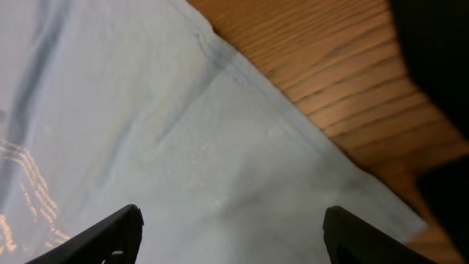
the cloth at [149, 124] distance along gripper axis: 4.7 inches
lateral correction for the cloth at [149, 124]: left
